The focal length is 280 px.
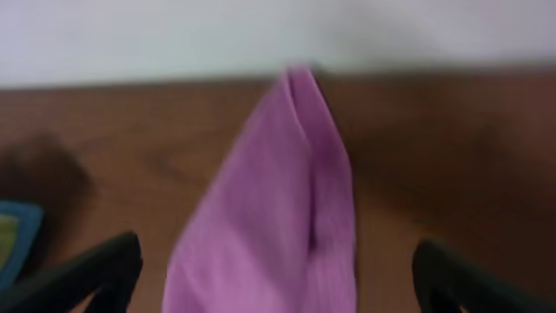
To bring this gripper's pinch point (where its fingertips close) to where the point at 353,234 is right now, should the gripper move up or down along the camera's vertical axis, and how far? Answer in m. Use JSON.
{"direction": "down", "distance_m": 0.037}

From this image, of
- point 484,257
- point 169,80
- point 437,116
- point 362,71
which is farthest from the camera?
point 169,80

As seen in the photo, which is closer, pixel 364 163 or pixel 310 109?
pixel 364 163

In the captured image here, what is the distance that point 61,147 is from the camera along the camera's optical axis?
0.34 m

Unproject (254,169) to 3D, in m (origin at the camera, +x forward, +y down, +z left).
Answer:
(0.291, 0.014, 0.021)

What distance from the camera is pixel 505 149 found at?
26.5 centimetres

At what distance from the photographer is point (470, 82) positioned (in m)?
0.30

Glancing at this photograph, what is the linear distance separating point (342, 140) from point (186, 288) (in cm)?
20.6

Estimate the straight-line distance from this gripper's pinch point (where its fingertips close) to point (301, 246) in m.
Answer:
0.17

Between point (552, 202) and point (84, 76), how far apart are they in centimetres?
53.6

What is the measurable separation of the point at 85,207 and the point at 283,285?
22.6 cm

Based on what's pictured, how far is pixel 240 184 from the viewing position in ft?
0.94

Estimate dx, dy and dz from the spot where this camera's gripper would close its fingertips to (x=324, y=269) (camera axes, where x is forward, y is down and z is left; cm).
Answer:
(15.2, 6.6, -4.3)

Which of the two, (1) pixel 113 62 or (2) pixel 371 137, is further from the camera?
(1) pixel 113 62

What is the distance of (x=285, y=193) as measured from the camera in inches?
10.92

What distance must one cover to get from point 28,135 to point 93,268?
1.264 feet

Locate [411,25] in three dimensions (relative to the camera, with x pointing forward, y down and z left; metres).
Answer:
(0.283, -0.131, -0.138)

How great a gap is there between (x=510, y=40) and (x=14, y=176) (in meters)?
0.57

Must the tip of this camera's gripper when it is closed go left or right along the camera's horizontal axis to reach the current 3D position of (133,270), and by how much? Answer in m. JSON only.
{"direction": "left", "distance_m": 0.046}

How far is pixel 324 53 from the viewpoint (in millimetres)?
321

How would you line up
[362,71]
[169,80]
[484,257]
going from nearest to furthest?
[484,257]
[362,71]
[169,80]

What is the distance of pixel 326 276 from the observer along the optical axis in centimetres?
24.4

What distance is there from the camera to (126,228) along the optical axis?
0.936 ft

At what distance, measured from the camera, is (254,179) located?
0.29 metres

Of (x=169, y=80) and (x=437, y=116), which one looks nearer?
(x=437, y=116)

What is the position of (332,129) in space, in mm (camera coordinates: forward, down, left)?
(297, -27, -60)

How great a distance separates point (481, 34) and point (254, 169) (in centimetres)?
26.9
